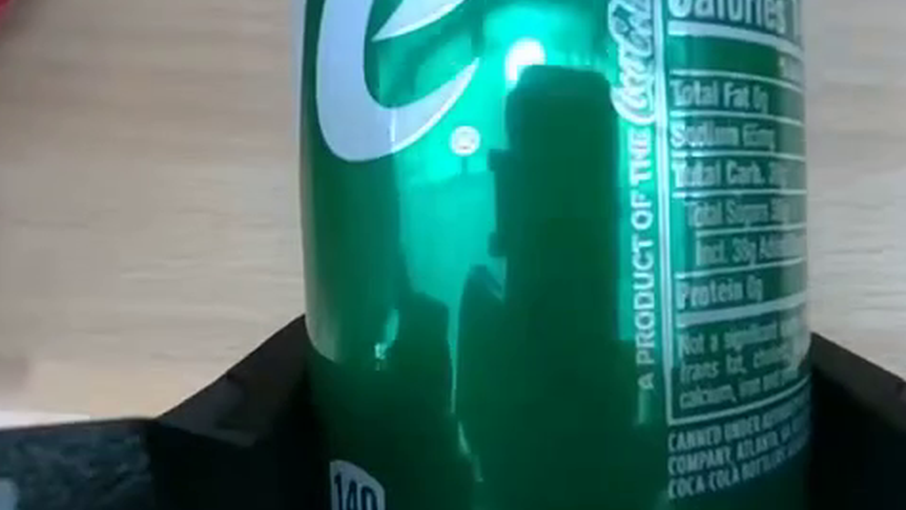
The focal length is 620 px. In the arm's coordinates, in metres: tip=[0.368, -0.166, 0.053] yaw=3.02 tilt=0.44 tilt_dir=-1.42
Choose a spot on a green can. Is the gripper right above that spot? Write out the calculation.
Green can: pixel (542, 209)
Going straight down, the gripper lands at: (549, 333)
Gap right in the image ≈ 0.001 m
Gap up in the image ≈ 0.017 m
Image right, in the arm's axes = (cos(yaw), sin(yaw)) = (cos(3.02), sin(3.02)) = (-0.993, 0.121)
Image up, in the arm's axes = (-sin(yaw), cos(yaw)) = (-0.121, -0.993)
Move = gap right × image right + gap up × image up = 0.001 × (-0.993, 0.121) + 0.017 × (-0.121, -0.993) = (-0.003, -0.017) m
Goal = tip + move = (0.368, -0.166) + (-0.003, -0.017) = (0.365, -0.183) m
Distance to move = √((-0.003)² + (-0.017)²) = 0.017 m
Lined up (within 0.02 m)? 0.017 < 0.02, so yes
